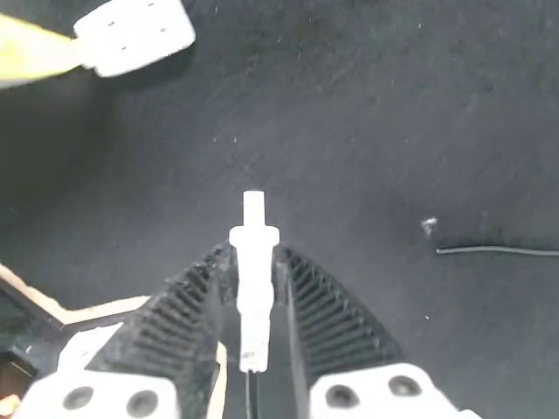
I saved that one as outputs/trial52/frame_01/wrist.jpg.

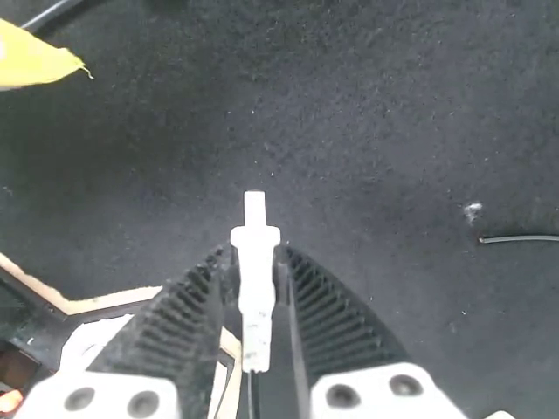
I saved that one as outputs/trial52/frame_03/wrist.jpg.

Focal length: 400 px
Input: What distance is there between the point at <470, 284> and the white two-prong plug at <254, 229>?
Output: 166 mm
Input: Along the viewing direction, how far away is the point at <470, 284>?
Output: 235 mm
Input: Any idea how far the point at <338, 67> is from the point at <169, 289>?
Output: 136 mm
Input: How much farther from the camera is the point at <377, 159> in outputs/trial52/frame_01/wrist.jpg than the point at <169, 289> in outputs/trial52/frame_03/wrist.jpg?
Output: 131 mm
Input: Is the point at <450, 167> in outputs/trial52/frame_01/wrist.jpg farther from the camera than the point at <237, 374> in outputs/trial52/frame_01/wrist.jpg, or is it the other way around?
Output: the point at <237, 374> in outputs/trial52/frame_01/wrist.jpg
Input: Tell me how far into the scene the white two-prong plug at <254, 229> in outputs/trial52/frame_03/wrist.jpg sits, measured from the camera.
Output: 129 mm
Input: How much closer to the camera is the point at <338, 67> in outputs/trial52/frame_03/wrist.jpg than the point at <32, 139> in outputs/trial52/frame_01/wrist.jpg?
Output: 31 mm
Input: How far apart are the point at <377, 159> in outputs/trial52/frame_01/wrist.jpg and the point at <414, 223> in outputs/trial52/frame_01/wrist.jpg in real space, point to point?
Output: 48 mm
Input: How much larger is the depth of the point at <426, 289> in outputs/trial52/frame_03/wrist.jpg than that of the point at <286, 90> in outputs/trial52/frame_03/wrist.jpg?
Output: 42 mm
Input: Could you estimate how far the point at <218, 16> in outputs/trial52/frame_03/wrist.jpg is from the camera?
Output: 181 mm
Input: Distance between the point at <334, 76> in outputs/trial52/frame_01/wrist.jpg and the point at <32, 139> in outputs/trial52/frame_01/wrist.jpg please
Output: 170 mm
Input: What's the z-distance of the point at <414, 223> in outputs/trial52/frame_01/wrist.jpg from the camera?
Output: 247 mm
